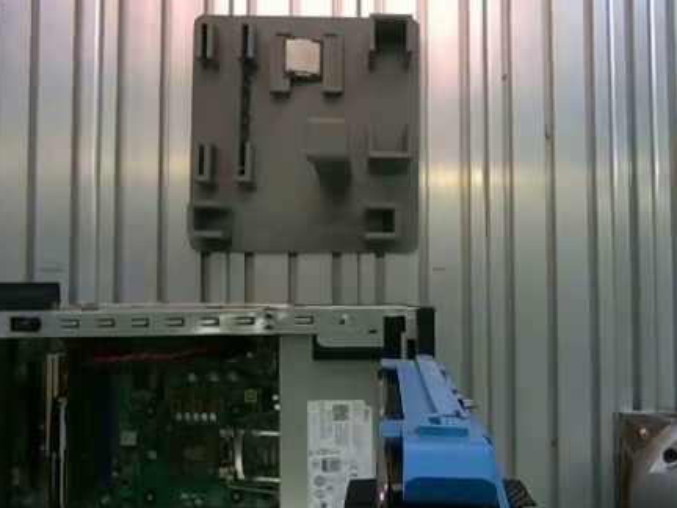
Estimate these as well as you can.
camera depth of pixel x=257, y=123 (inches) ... 22.7
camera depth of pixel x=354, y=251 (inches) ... 22.4
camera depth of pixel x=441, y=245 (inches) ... 22.4
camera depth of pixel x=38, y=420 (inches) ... 21.8
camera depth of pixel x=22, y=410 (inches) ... 22.0
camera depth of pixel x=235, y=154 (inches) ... 22.6
